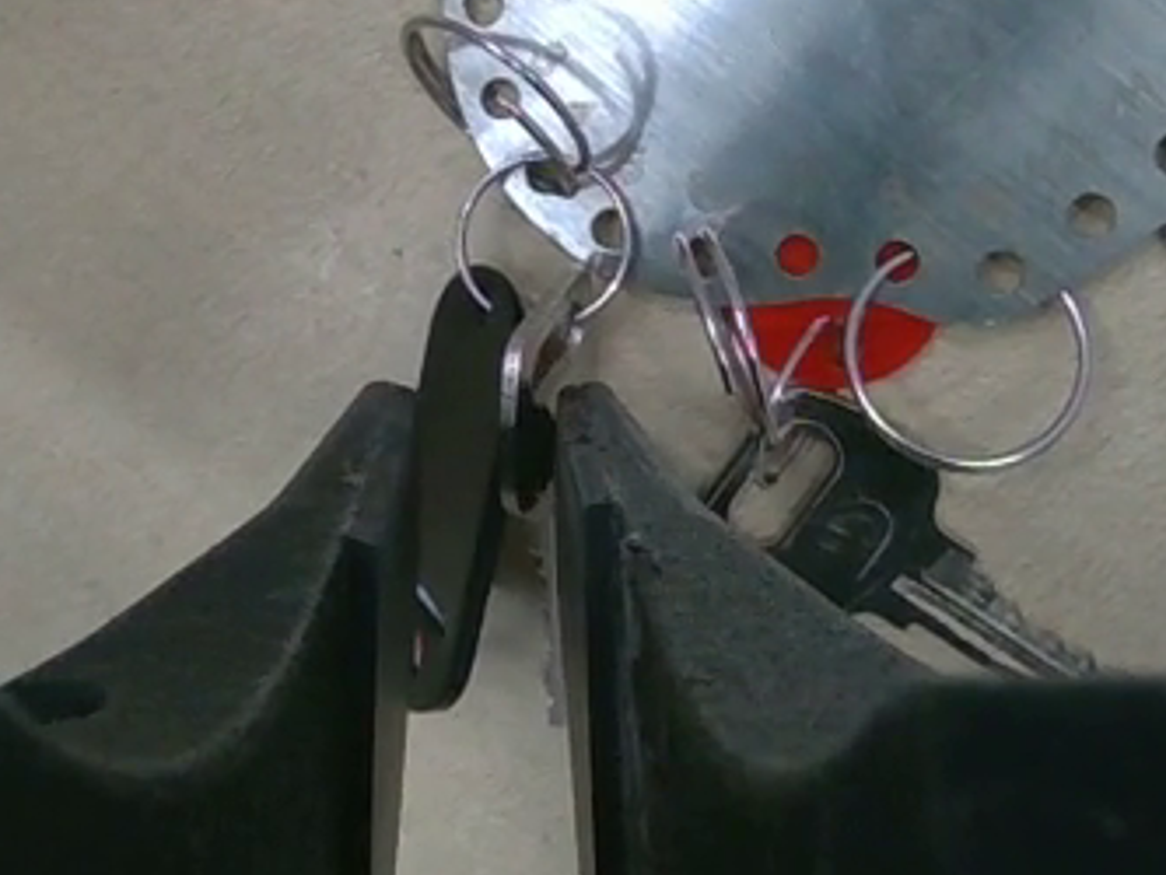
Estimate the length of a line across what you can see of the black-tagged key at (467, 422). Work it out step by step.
Real span ≈ 4.6 cm
Edge pixels: (436, 710), (485, 268)
Span in pixels = √((485 - 436)² + (710 - 268)²) = 445 px
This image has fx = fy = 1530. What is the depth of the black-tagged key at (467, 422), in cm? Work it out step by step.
Depth = focal length × real span / span in pixels = 1530 × 4.6 / 445 = 15.8 cm
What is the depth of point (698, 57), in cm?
15.3
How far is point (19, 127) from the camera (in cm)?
17.7
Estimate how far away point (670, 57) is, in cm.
15.4
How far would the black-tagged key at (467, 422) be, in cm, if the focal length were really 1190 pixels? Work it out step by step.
Depth = focal length × real span / span in pixels = 1190 × 4.6 / 445 = 12.3 cm
